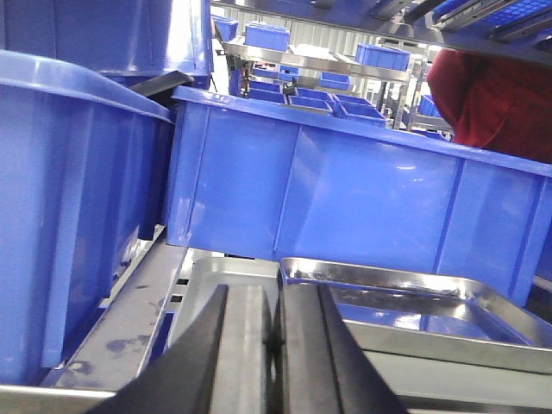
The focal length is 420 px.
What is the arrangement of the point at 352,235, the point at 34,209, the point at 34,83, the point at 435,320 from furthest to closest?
the point at 352,235 > the point at 435,320 > the point at 34,209 > the point at 34,83

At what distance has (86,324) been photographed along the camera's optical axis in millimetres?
274

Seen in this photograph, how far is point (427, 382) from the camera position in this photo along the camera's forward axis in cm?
32.0

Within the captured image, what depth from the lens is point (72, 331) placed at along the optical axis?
248 mm

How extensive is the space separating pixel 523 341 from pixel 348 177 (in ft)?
0.769

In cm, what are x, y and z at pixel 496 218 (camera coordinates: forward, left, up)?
(50.9, -27.3, -3.5)

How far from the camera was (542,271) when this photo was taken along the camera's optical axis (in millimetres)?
547

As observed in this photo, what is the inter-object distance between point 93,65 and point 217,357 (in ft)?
2.332

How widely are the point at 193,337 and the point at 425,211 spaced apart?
0.460m

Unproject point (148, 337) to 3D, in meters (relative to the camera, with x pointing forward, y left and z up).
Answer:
(0.263, 0.071, -0.091)

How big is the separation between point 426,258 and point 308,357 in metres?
0.471

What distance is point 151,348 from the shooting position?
25.7cm

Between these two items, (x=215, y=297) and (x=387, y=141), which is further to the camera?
(x=387, y=141)

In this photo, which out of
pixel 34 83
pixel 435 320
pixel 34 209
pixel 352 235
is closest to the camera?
pixel 34 83

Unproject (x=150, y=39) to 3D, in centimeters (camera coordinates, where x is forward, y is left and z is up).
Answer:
(69.8, 18.7, 24.4)

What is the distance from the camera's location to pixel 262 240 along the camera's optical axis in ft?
1.585

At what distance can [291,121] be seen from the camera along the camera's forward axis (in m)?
0.448

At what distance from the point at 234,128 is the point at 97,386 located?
0.978ft

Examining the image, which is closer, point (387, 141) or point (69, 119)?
point (69, 119)

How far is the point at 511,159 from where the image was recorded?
0.499 m

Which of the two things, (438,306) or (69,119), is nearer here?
(69,119)

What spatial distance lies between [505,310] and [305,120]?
0.296 metres

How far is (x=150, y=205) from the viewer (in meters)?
0.456
